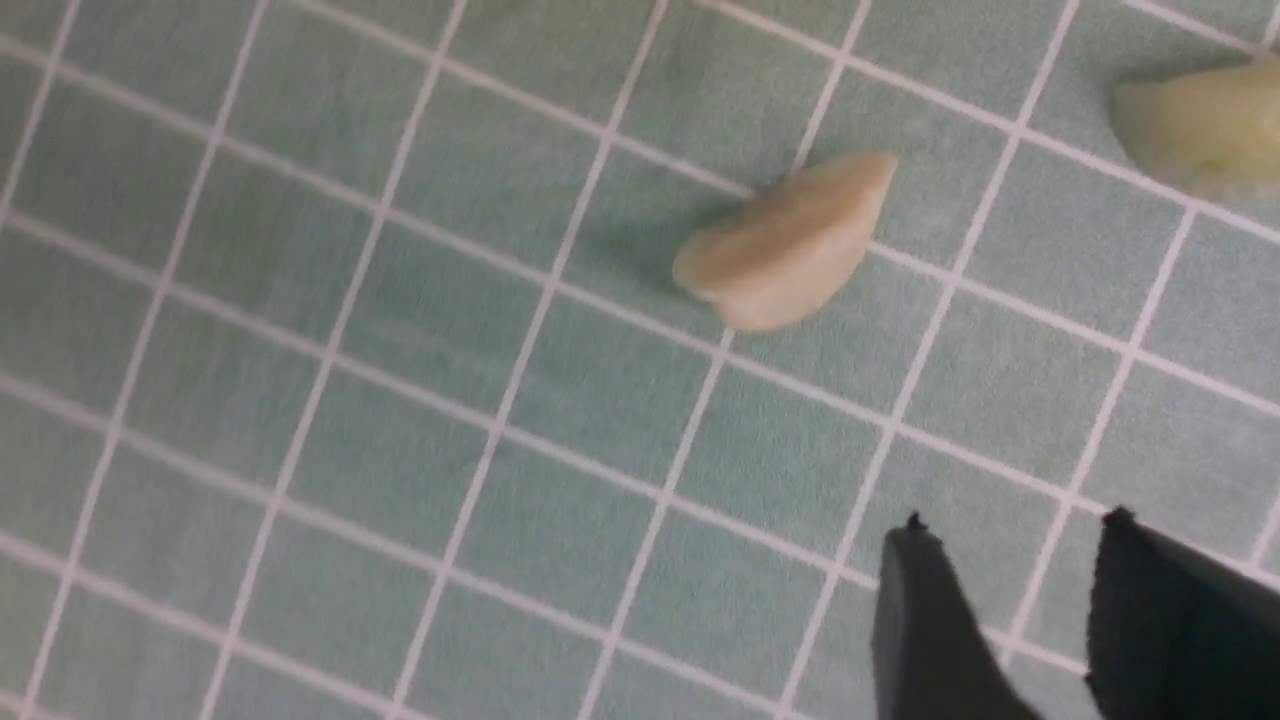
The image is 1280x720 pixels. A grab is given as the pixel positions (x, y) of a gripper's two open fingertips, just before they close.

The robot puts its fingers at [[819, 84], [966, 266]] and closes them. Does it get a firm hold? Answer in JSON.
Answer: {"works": false, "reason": "slips"}

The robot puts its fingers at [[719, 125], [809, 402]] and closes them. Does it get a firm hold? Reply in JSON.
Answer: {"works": true}

